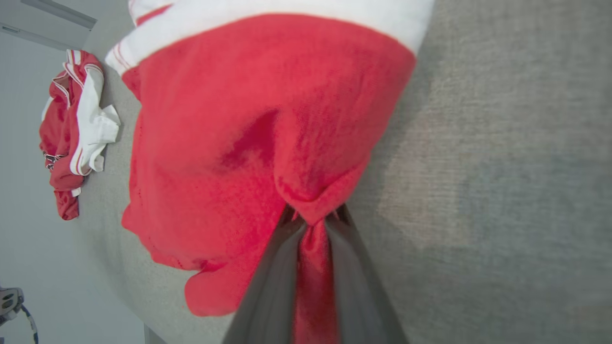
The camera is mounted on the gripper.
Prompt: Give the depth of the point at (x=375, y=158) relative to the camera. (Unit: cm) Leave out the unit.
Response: 10.5

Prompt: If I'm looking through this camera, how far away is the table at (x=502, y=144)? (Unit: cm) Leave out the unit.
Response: 8.2

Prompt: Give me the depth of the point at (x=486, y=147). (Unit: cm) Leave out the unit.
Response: 8.5

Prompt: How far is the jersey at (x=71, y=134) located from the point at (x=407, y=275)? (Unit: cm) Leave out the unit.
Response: 42.4

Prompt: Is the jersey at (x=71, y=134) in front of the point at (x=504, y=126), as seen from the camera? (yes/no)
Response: No.

